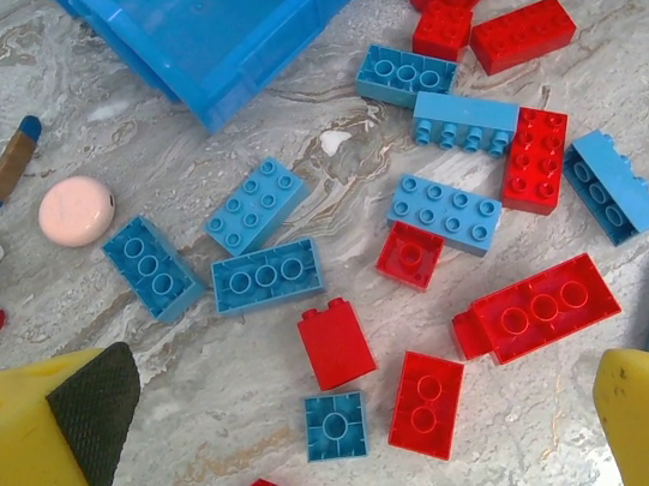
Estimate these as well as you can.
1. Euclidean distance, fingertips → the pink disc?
29.0 centimeters.
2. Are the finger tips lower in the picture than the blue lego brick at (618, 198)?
Yes.
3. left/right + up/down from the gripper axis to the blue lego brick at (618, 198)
14.6 centimeters right, 4.2 centimeters down.
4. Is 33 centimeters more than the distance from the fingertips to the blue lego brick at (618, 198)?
Yes.
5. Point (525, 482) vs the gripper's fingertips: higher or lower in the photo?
Lower.
